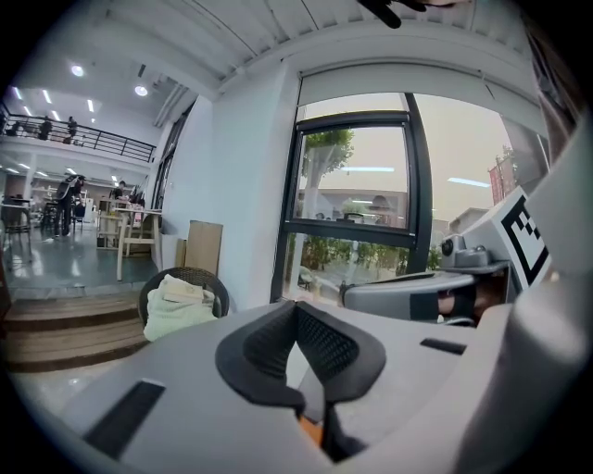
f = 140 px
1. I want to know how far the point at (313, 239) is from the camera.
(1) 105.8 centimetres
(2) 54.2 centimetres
1
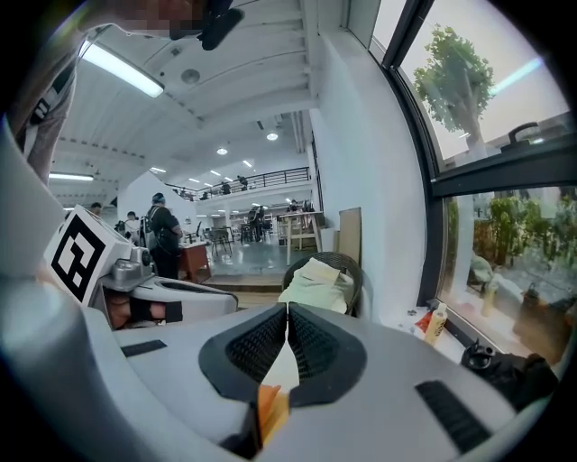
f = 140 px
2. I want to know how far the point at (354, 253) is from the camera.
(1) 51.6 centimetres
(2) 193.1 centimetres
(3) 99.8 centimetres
3
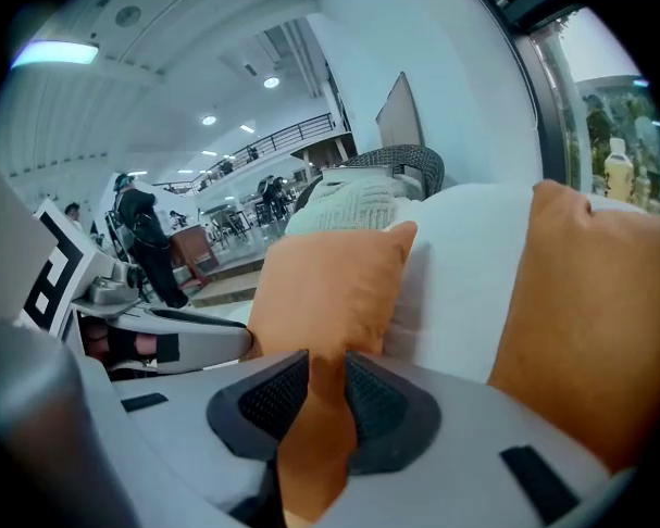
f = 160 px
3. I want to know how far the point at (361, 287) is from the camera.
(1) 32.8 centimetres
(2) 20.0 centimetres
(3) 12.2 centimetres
3
